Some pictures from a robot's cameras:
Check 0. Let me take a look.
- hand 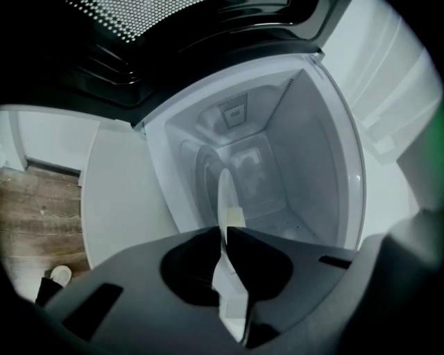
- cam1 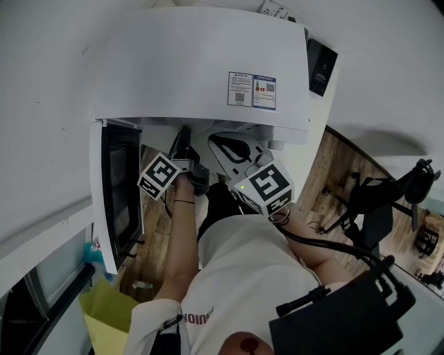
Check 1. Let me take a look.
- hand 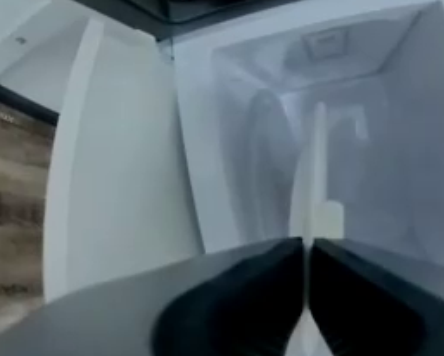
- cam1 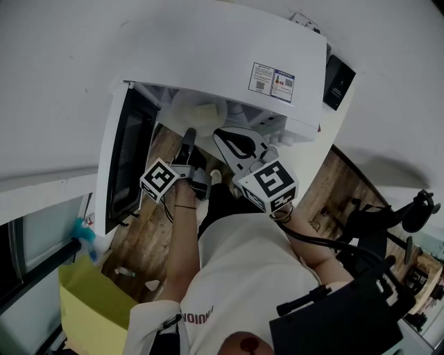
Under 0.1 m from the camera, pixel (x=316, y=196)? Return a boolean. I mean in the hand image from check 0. false
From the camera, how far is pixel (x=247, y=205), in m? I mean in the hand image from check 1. ~0.187 m
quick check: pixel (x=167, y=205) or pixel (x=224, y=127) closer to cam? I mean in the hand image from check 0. pixel (x=167, y=205)
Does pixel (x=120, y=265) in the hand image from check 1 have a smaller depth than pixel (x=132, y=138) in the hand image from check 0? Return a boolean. false
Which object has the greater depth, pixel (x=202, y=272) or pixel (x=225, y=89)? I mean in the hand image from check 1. pixel (x=225, y=89)
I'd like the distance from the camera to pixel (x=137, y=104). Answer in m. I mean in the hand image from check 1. ~0.162 m
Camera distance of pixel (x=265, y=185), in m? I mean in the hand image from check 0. ~0.329 m
